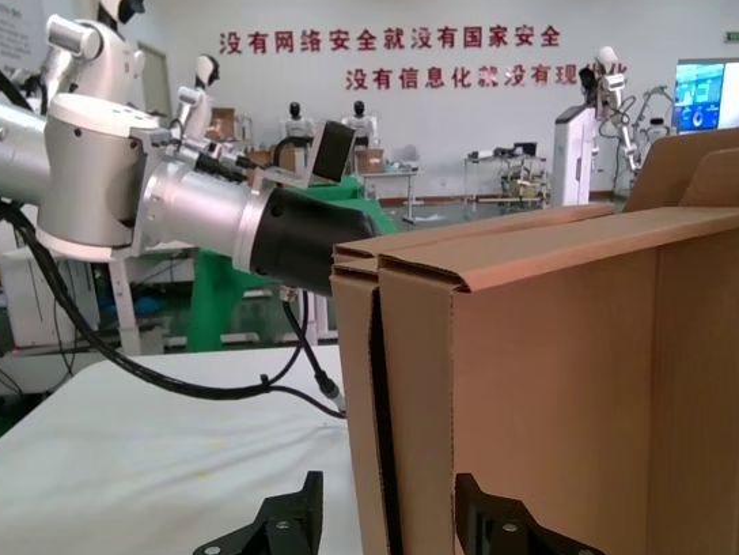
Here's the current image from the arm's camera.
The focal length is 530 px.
**Pixel (189, 363) or pixel (71, 159): which one is farther away from the camera?**
Pixel (189, 363)

**Pixel (429, 177) or pixel (307, 429): which one is nearer the camera?**
Pixel (307, 429)

**Report the depth value at pixel (227, 94).**
5.114 m

**i need the depth for pixel (648, 55)**
4.938 m

